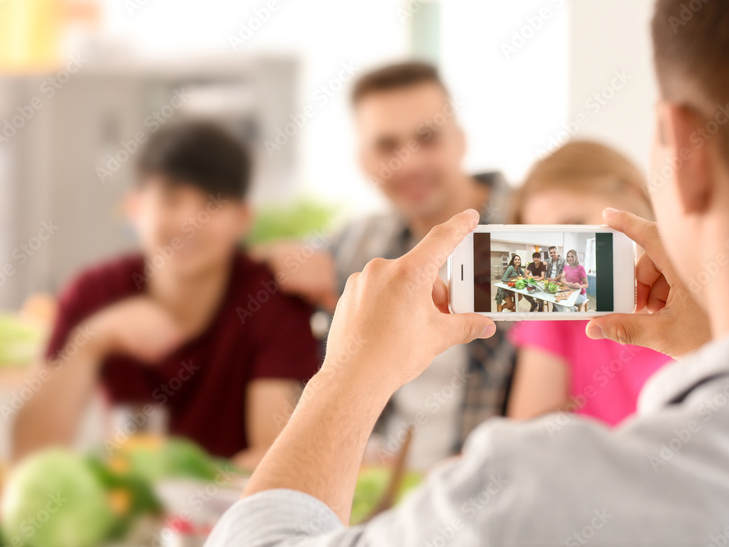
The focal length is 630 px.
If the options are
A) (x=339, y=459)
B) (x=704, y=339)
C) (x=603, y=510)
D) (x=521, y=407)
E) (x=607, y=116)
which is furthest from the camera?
(x=607, y=116)

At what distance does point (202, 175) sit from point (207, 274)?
0.18 m

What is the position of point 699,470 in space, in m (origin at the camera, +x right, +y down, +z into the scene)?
(0.12, 0.07, 0.23)

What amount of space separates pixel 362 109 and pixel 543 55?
0.36 m

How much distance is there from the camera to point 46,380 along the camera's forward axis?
1.08 meters

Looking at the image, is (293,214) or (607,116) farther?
(293,214)

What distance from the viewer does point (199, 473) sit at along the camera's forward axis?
2.54 feet

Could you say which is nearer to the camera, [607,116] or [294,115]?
[607,116]

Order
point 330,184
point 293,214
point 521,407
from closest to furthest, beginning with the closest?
point 521,407
point 293,214
point 330,184

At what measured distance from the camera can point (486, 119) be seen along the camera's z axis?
144 cm

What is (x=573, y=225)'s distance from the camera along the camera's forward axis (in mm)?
469

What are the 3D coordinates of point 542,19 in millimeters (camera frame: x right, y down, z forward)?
(334, -477, 1194)

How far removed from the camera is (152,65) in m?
1.52

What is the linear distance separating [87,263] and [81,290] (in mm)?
448

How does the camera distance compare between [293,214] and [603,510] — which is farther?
[293,214]

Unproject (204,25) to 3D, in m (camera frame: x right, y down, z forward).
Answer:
(-0.40, -0.62, 1.59)

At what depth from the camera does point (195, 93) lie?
1514mm

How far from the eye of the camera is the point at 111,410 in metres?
1.12

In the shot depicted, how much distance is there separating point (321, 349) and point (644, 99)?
73cm

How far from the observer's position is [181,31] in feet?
5.15

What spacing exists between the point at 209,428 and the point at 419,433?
0.36 m

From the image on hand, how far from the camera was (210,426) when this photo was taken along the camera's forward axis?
1083 millimetres

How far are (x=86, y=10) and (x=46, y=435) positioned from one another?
35.9 inches
